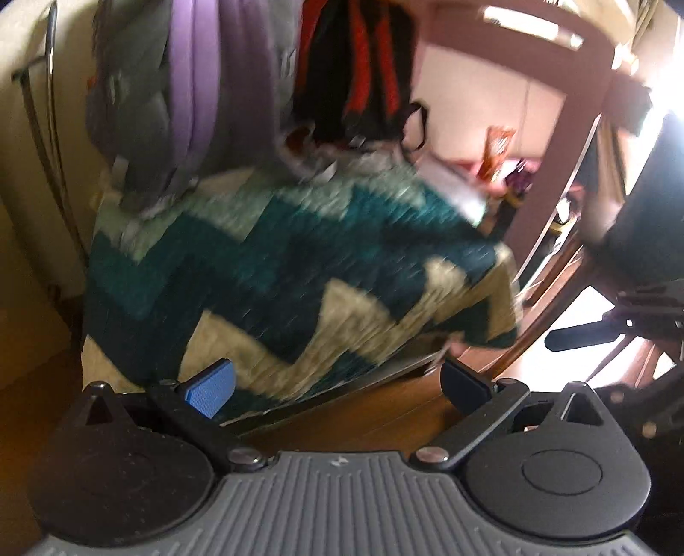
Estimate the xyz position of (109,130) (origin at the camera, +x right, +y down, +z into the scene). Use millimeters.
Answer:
(-339, -229, 343)

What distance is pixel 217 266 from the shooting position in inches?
14.63

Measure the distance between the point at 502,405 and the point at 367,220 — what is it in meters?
0.418

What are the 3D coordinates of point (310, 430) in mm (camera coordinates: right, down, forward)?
(-57, 307, 623)

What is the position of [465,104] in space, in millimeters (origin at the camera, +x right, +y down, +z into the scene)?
(404, -566, 836)

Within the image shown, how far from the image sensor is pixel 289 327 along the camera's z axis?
328 millimetres

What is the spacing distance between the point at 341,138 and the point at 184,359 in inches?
19.73

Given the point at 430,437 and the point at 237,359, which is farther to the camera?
the point at 430,437

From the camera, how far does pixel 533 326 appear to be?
60.4cm

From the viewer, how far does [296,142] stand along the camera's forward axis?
539 millimetres

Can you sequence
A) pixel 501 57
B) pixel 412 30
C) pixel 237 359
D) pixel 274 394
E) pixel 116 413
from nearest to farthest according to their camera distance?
pixel 116 413 → pixel 237 359 → pixel 274 394 → pixel 501 57 → pixel 412 30

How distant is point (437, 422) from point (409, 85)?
0.767 m

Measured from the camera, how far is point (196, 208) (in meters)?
0.449

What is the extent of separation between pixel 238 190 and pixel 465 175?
68.5cm

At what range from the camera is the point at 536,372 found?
776 mm

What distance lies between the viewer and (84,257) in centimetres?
54.0

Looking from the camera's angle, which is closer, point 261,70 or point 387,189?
point 261,70

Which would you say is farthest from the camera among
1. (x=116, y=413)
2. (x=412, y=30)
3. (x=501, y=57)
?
(x=412, y=30)

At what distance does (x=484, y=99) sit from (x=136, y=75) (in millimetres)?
984

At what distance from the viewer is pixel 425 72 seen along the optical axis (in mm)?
688

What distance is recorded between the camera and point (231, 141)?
0.412 meters

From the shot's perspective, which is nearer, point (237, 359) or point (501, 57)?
point (237, 359)
